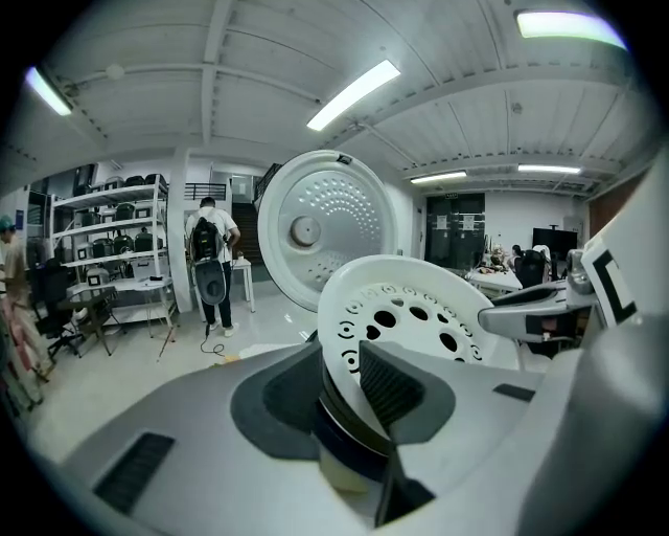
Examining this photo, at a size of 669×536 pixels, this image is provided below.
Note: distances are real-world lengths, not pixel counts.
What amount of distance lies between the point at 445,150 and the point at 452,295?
3.52 meters

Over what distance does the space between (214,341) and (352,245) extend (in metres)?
2.09

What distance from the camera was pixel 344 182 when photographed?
0.25 m

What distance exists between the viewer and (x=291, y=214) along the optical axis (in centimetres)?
20.4

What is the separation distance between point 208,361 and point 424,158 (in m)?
4.69

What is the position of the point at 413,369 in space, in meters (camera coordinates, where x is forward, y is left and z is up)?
(0.063, -0.036, -0.049)

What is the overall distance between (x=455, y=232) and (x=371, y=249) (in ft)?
16.90

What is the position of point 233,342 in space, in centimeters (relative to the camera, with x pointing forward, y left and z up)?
(149.5, 119.0, -87.3)

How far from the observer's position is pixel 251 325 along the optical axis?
6.148 ft

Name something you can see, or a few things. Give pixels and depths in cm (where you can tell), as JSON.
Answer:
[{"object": "person", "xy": [232, 232]}, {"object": "cooker lid", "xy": [324, 226], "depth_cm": 23.6}, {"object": "tray", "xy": [418, 313], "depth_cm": 16.5}]

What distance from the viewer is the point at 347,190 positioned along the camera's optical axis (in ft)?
0.83

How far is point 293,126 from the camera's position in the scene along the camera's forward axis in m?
1.89

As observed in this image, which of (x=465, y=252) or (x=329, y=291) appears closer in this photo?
(x=329, y=291)

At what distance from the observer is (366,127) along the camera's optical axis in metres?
1.69

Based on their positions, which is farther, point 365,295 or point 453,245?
point 453,245

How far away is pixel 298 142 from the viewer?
7.770 ft

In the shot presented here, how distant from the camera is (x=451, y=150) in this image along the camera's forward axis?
2158 millimetres

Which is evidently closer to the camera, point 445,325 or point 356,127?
point 445,325
